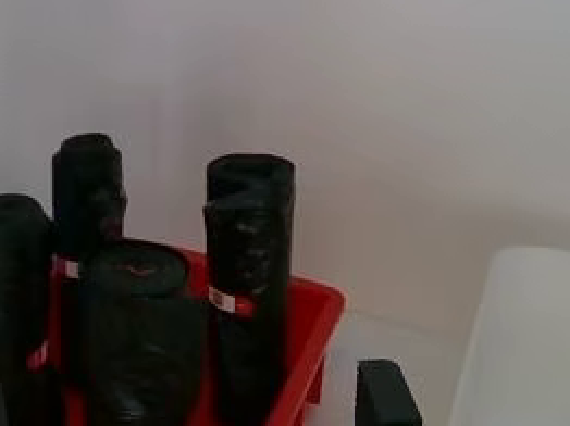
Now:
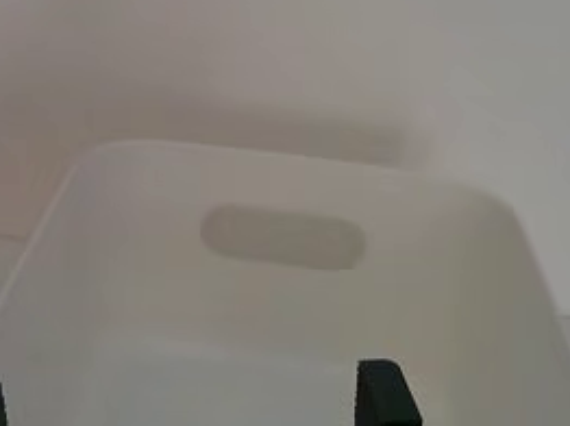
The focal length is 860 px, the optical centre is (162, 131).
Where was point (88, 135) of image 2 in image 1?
[467, 240]
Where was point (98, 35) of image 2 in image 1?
[491, 157]
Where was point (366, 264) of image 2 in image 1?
out of view
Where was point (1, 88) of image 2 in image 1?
[395, 192]
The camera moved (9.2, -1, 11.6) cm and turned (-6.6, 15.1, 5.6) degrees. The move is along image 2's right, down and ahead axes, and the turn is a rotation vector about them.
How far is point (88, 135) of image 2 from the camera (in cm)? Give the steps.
In image 1: (467, 240)
Lens distortion: small
With the camera's turn undone = (467, 240) rotated by (6.6, -15.1, -5.6) degrees = (231, 119)
Disparity in x = 231 - 88 = 143 px
Pixels from centre = 231 - 162 = 69 px
Depth = (focal length · move right - pixels from centre · move ahead) / disparity = (860 · 9.2 - 69 · 11.6) / 143 = (7912 - 800.4) / 143 = 7111.6 / 143 = 49.7 cm
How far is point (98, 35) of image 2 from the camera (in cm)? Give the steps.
In image 1: (491, 157)
Lens distortion: small
With the camera's turn undone = (491, 157) rotated by (6.6, -15.1, -5.6) degrees = (247, 39)
Disparity in x = 247 - 98 = 149 px
Pixels from centre = 247 - 162 = 85 px
Depth = (focal length · move right - pixels from centre · move ahead) / disparity = (860 · 9.2 - 85 · 11.6) / 149 = (7912 - 986) / 149 = 6926 / 149 = 46.5 cm
